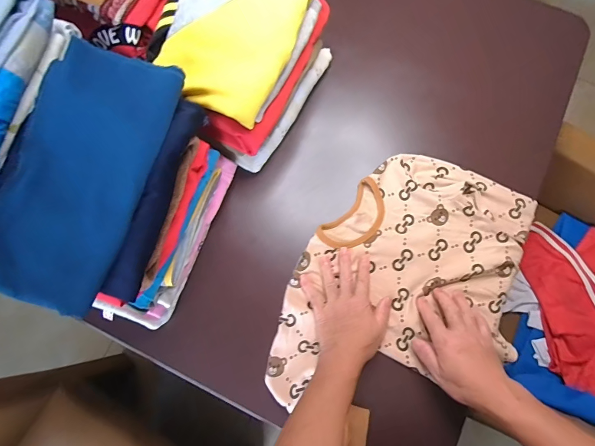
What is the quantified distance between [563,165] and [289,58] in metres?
0.78

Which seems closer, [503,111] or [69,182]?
[69,182]

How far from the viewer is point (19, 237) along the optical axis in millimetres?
362

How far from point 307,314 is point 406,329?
0.539 ft

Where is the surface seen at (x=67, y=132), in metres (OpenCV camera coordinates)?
(-0.258, -0.102, 0.383)

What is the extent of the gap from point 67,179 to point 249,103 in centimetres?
25.6

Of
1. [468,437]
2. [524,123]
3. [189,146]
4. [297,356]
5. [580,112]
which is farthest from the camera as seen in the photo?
[580,112]

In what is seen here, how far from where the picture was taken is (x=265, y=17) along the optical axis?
19.76 inches

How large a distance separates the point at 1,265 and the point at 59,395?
772 mm

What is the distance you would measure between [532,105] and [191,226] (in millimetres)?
722

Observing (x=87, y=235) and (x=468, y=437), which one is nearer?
(x=87, y=235)

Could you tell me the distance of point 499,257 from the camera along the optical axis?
1.925ft

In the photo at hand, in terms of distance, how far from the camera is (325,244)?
0.60 meters

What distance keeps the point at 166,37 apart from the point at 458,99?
611mm

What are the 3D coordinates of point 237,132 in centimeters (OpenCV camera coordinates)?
(-9.4, -14.3, 53.7)

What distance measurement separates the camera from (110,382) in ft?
3.47

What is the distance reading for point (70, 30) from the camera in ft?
1.61

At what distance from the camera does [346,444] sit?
20.51 inches

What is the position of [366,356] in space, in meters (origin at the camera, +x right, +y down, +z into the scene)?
(0.105, 0.201, 0.511)

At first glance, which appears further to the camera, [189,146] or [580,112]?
[580,112]

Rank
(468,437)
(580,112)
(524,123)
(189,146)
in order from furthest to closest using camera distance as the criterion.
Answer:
(580,112) > (468,437) > (524,123) > (189,146)

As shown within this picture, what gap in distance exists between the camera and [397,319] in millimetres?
563

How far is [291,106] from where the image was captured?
0.63 m
